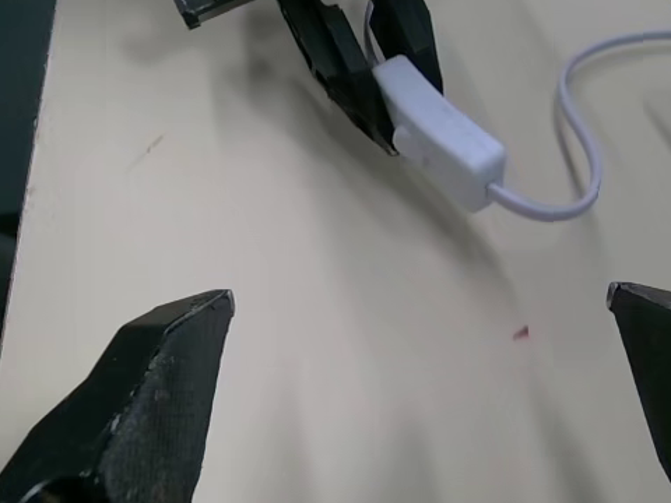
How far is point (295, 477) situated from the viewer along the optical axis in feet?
0.530

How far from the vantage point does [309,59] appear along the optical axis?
18.5 cm

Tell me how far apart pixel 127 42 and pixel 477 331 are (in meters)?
0.193

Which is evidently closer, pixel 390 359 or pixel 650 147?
pixel 390 359

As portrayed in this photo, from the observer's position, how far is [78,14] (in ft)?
0.831

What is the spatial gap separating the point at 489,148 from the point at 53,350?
14.9 cm

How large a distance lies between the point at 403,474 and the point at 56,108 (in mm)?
191

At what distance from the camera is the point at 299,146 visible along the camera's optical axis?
0.223 m

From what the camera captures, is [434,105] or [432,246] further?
[432,246]

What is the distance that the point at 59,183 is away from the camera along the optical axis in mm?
209

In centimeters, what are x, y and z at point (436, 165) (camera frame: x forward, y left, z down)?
(17.0, -3.1, -2.7)

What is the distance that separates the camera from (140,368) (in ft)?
0.228

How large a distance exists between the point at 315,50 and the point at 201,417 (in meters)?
0.133

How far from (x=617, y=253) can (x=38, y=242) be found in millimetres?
212

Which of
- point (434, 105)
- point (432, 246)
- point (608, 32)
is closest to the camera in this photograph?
point (434, 105)

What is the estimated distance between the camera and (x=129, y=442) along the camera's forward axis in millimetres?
63

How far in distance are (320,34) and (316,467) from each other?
0.450 feet

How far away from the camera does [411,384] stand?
177mm

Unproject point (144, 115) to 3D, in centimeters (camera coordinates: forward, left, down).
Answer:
(22.7, 7.7, -5.5)

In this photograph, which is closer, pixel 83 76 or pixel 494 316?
pixel 494 316

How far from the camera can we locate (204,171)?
0.215m

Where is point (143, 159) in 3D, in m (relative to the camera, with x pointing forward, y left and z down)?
(0.216, 0.073, -0.035)

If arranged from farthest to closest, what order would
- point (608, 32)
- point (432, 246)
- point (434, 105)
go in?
point (608, 32)
point (432, 246)
point (434, 105)
